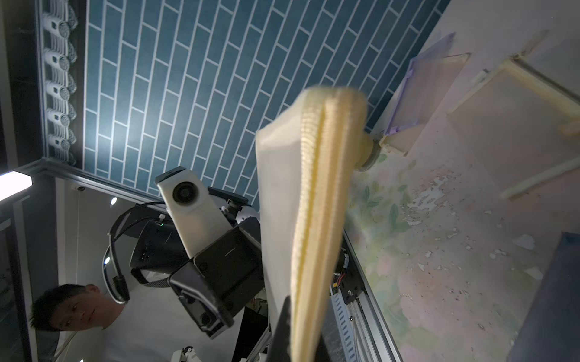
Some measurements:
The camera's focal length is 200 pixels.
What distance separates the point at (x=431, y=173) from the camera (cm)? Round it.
~42 cm
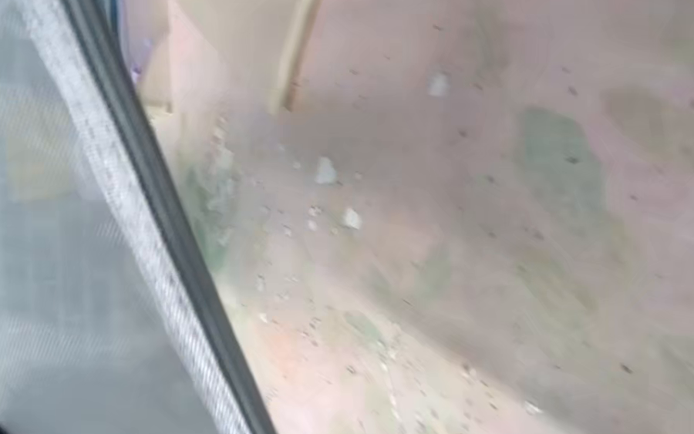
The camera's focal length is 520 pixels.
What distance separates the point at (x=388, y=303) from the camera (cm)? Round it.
~31 cm
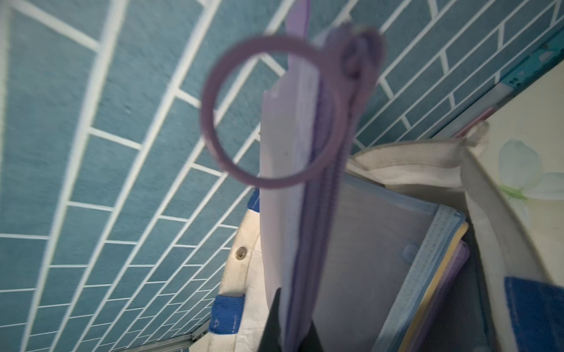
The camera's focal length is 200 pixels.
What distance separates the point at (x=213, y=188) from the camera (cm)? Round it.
~25 cm
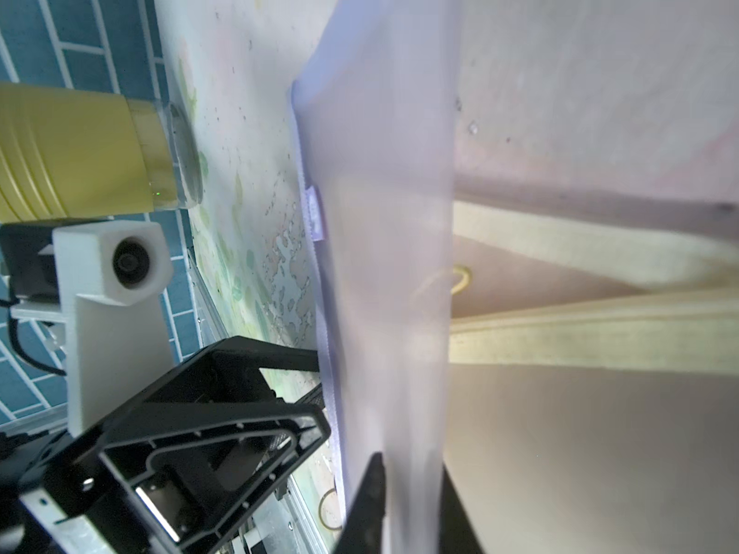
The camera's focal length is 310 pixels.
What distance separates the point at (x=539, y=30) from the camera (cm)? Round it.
~6 cm
